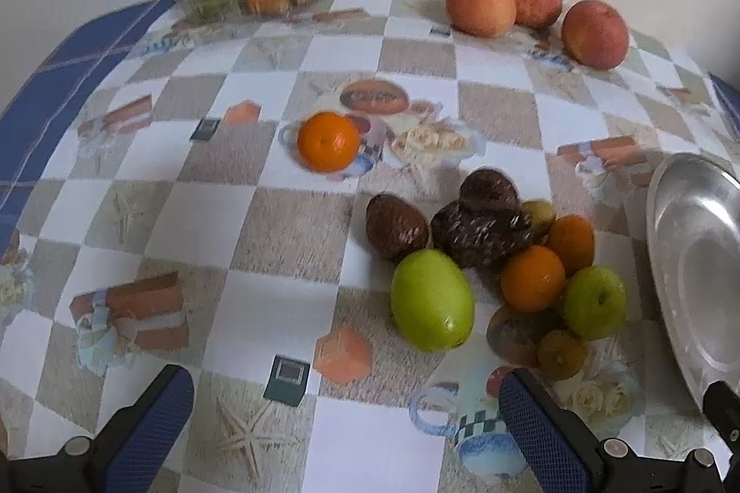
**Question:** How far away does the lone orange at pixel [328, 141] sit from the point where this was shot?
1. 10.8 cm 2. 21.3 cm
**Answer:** 2

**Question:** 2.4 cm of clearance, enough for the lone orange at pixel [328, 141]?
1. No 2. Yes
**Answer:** 1

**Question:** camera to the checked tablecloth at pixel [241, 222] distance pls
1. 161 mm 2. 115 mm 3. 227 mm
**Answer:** 3

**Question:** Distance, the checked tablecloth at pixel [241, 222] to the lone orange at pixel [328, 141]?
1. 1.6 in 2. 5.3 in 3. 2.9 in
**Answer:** 3

